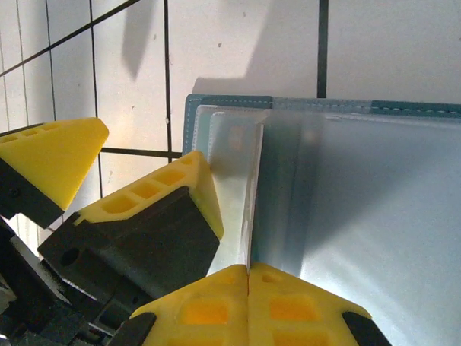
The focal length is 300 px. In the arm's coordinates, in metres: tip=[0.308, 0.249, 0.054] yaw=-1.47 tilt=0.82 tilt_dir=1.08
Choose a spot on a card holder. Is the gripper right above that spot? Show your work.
Card holder: pixel (362, 198)
Where the gripper would land: (313, 248)
Error right in the image ≈ 0.020 m
Error up in the image ≈ 0.022 m
Image right, in the arm's axes = (cos(yaw), sin(yaw)) = (cos(-1.47), sin(-1.47)) = (0.101, -0.995)
Image up, in the arm's axes = (-sin(yaw), cos(yaw)) = (0.995, 0.101)
Move = error right × image right + error up × image up = 0.020 × (0.101, -0.995) + 0.022 × (0.995, 0.101) = (0.024, -0.018) m
Goal = tip + move = (0.308, 0.249) + (0.024, -0.018) = (0.332, 0.231) m
Distance to move = √(0.024² + (-0.018)²) = 0.030 m
Lined up (within 0.02 m)? 0.030 ≥ 0.02, so no
